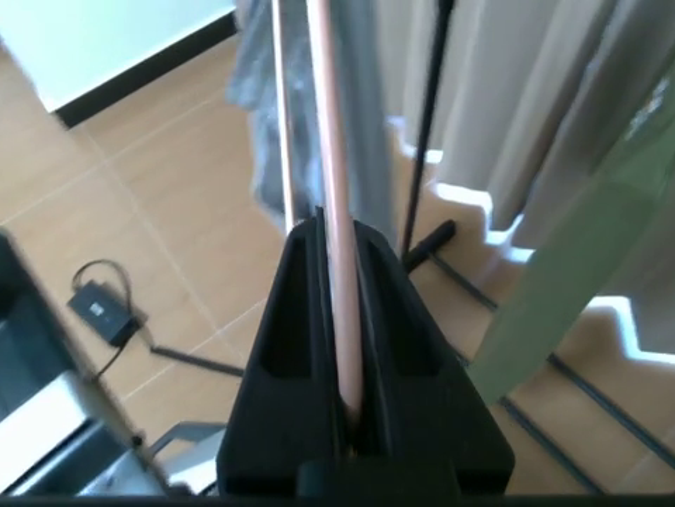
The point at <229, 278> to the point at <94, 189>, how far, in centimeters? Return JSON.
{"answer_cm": 63.4}
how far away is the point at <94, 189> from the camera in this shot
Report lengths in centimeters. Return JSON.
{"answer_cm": 150.7}
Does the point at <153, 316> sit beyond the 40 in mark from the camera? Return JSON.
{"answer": true}
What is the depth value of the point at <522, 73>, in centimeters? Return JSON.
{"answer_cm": 84.8}
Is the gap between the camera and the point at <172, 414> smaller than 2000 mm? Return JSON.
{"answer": true}
